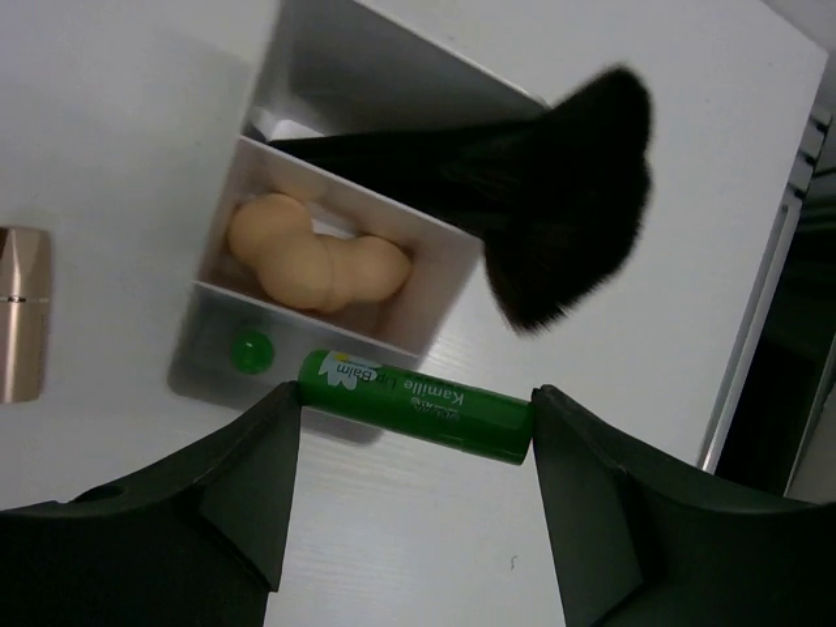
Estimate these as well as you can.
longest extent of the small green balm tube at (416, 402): 65 mm
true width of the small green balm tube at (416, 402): 17 mm
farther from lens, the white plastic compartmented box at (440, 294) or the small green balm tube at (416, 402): the white plastic compartmented box
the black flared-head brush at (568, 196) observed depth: 155 mm
